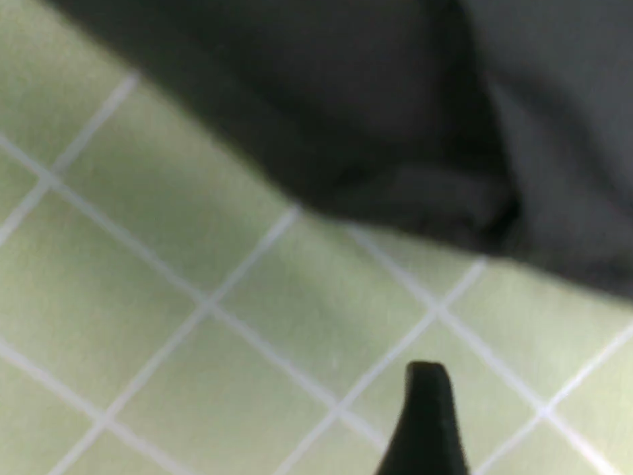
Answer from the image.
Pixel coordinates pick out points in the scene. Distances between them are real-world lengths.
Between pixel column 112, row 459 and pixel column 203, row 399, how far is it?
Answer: Close to 1.2 in.
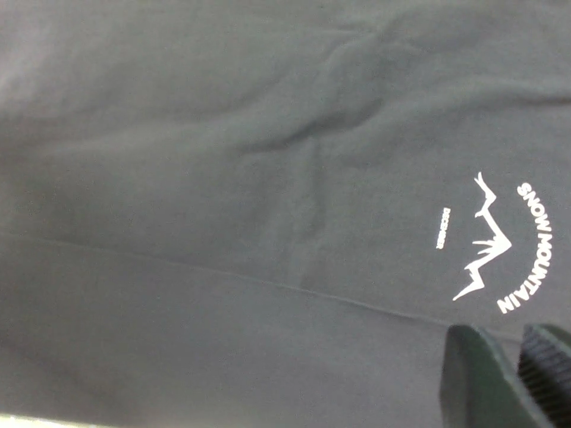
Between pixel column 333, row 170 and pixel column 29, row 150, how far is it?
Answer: Close to 8.2 in.
